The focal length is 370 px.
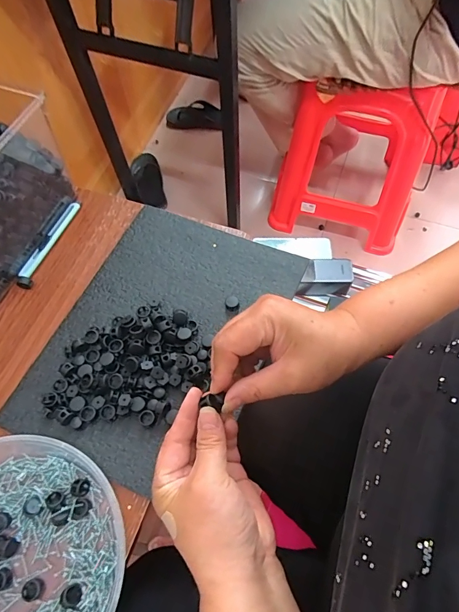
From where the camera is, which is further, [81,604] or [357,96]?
[357,96]

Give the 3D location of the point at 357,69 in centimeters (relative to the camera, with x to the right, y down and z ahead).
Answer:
(25.8, -46.9, 77.9)

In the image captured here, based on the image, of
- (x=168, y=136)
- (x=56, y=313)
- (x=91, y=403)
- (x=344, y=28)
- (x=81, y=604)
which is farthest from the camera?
(x=168, y=136)

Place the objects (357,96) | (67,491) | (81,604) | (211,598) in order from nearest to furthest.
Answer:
(211,598), (81,604), (67,491), (357,96)

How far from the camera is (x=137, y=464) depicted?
0.383 m

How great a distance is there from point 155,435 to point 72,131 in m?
1.073

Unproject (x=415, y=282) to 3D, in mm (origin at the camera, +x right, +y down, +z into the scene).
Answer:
(153, -19, 300)

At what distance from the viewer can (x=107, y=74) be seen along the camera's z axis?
127.4 cm

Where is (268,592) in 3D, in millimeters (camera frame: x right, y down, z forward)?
(25, 183, 222)

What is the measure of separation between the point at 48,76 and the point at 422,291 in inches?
43.09

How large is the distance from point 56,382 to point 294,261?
0.326 m

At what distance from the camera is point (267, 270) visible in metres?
0.488

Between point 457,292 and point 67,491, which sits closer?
point 457,292

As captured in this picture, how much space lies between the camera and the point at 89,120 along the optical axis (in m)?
1.165

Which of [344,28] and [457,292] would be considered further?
[344,28]

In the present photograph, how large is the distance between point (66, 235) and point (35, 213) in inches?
1.84

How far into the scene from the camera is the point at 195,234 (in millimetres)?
531

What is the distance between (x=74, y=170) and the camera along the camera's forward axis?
1233 mm

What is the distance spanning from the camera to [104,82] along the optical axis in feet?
4.263

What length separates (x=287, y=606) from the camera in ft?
0.739

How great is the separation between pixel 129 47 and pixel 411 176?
0.747 metres

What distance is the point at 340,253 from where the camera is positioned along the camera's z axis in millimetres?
1154

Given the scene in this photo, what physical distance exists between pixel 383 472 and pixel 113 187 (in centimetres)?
133.3
